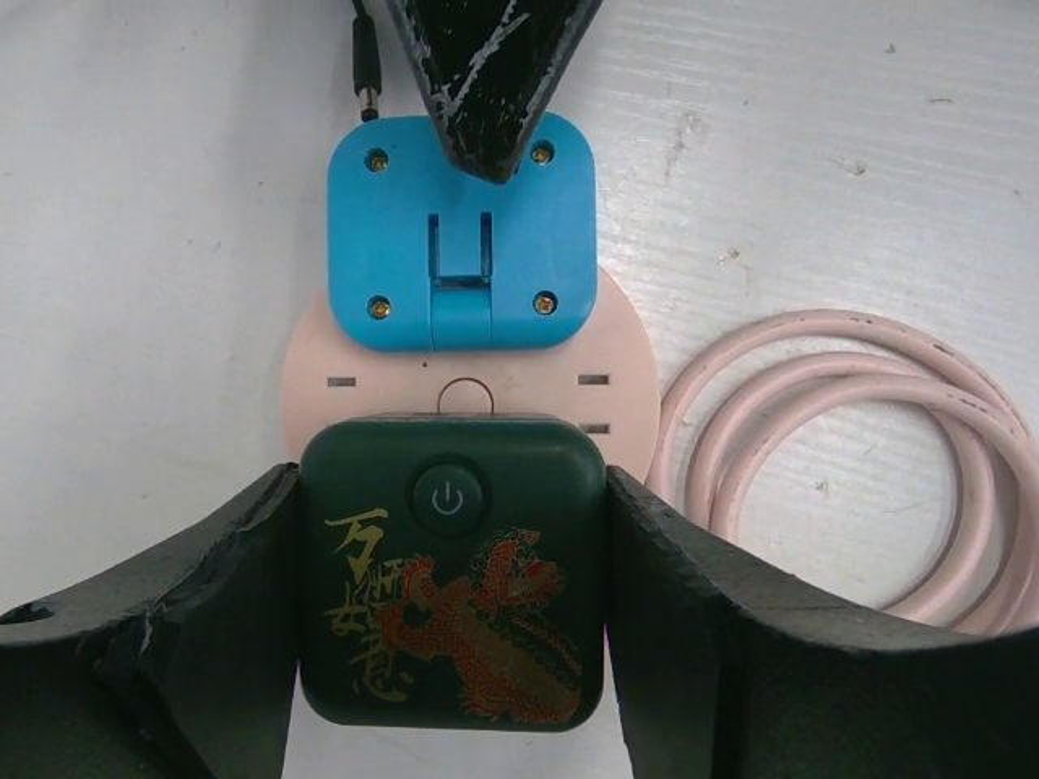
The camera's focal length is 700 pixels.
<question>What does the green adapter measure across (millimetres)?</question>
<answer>About 53mm.</answer>
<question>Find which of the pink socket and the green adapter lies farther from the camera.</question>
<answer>The pink socket.</answer>
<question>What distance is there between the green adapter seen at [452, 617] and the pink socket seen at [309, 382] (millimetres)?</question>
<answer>About 92mm.</answer>
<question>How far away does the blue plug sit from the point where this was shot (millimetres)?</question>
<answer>About 169mm.</answer>
